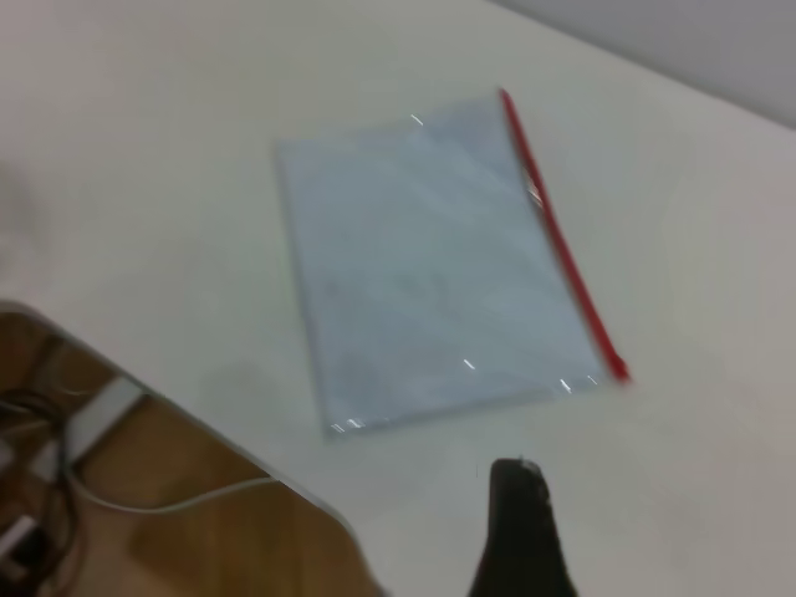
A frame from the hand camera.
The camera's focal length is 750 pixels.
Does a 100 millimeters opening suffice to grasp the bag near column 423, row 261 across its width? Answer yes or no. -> No.
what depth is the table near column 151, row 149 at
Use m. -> 0.704 meters.
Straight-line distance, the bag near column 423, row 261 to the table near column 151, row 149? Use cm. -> 27.9 centimeters.
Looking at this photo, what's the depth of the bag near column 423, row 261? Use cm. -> 64.1 centimeters.
